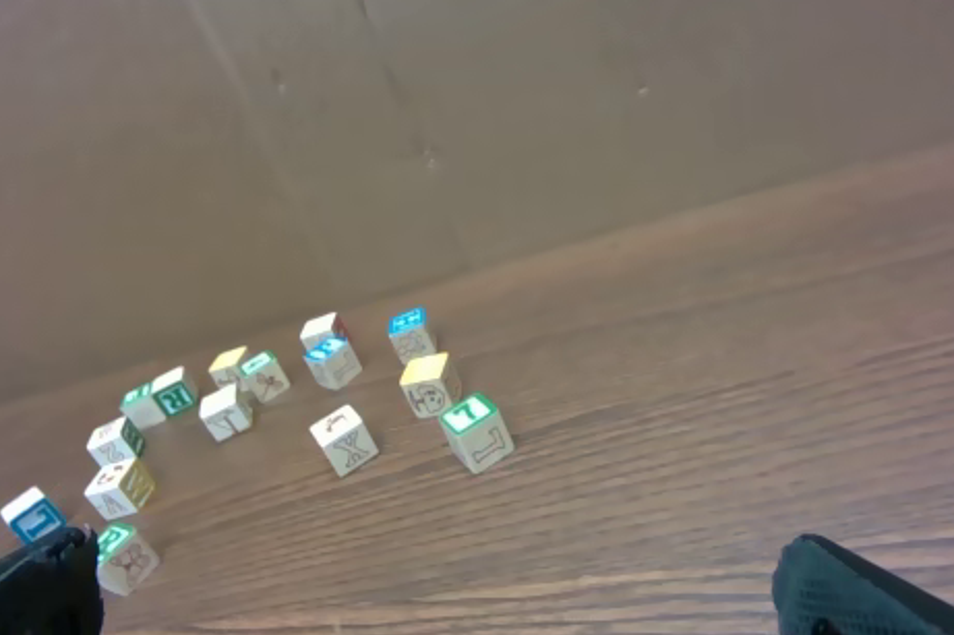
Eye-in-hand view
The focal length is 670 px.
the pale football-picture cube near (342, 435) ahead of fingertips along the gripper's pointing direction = 29.0 centimetres
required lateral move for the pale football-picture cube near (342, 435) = Left
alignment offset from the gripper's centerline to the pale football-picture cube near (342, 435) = Left: 7.6 centimetres, then down: 17.4 centimetres
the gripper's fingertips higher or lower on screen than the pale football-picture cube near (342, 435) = Lower
